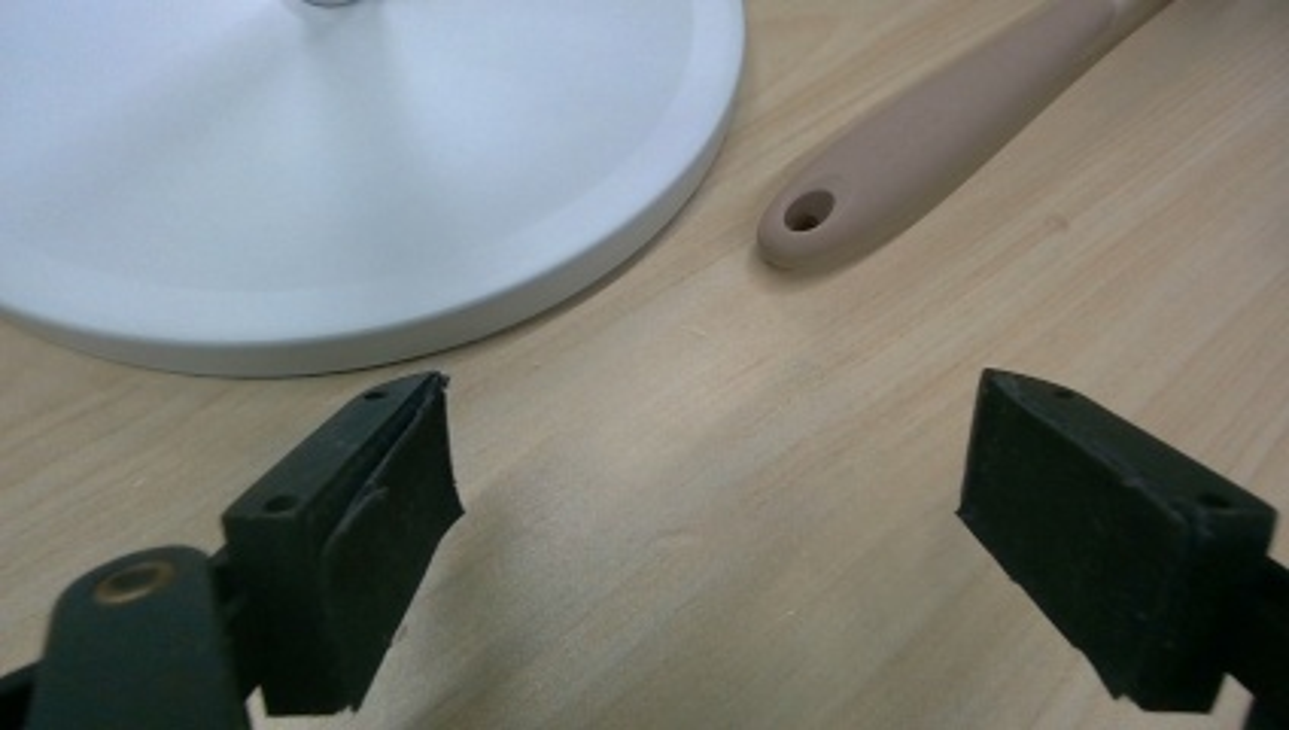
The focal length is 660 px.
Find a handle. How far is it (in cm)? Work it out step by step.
Location: (916, 147)
Edge pixels: (925, 79), (987, 157)
Size in the image = √((987 - 925)² + (157 - 79)²) = 100 px
True size ≈ 2.6 cm
Distance from the camera = focal length · true size / size in the image = 660 · 2.6 / 100 = 17.2 cm
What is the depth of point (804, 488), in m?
0.129
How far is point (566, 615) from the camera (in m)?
0.115
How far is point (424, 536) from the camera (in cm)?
8.6
